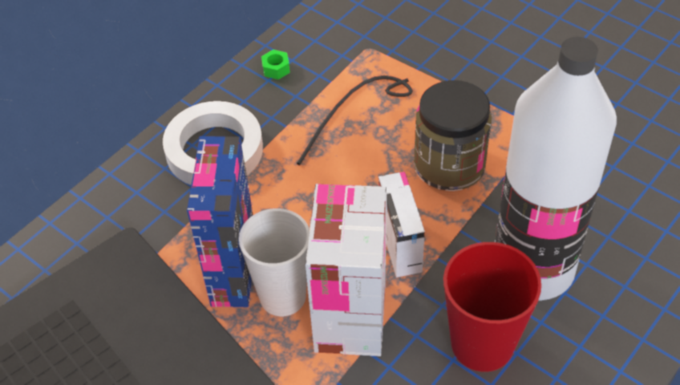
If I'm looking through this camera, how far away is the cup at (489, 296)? Maybe 98.8 centimetres.
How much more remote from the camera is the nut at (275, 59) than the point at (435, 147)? It's 19.0 centimetres deeper.
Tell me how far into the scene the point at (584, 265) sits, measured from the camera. That's 105.4 centimetres.
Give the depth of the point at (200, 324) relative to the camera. Somewhere near 100.9 centimetres.
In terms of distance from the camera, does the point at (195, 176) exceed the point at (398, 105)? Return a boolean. false
